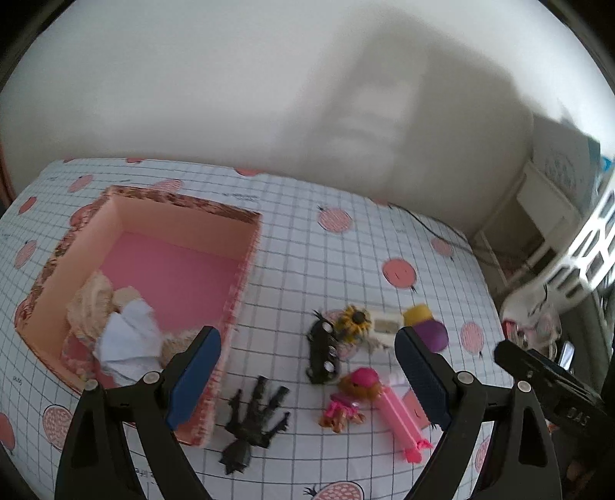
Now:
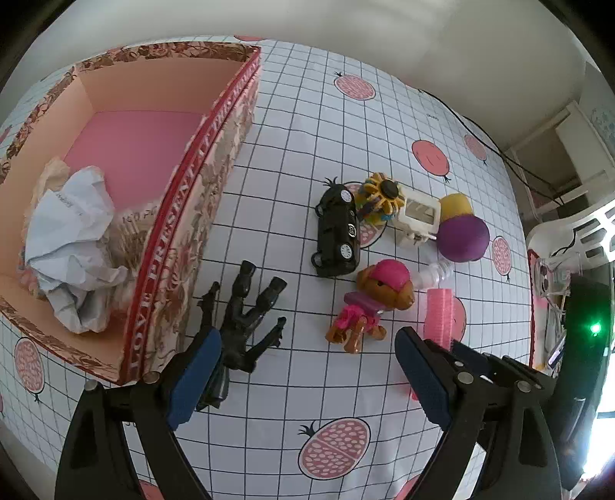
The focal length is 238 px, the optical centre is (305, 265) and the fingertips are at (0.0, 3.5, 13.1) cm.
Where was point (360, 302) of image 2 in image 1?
[341, 399]
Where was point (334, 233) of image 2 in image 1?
[320, 354]
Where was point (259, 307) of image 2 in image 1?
[271, 406]
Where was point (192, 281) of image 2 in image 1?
[222, 388]
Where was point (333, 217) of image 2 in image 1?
[319, 342]
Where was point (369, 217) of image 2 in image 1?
[346, 337]
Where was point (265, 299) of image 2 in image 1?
[274, 400]
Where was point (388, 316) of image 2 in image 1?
[365, 406]
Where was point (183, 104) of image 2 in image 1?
[202, 246]
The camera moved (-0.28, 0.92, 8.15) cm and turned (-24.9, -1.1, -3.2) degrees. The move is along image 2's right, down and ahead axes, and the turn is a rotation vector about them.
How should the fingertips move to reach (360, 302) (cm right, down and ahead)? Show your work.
Same point in image 1: (341, 399)
Lens distortion: too large to triangulate
Depth by eye ~ 15.7 cm
Right of the camera ~ 3.7 cm
Down from the camera ~ 2.6 cm
From the fingertips = (right, down, depth) - fingertips = (3.7, 2.6, 15.7) - (0.0, 3.5, 13.1) = (3.7, -0.9, 2.6) cm
Would closing now pinch that exact spot? no
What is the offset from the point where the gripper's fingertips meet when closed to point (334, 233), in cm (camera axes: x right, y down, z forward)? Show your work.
Same point in image 1: (320, 354)
Lens distortion: too large to triangulate
Depth by eye ~ 16.9 cm
Right of the camera = (x - centre x) * depth / focal length = (334 - 305) * 16.9 / 238 = 2.1 cm
Down from the camera = (y - centre y) * depth / focal length = (233 - 265) * 16.9 / 238 = -2.3 cm
From the fingertips = (right, down, depth) - fingertips = (2.1, -2.3, 16.9) - (0.0, 3.5, 13.1) = (2.1, -5.8, 3.8) cm
Would closing now pinch that exact spot? no
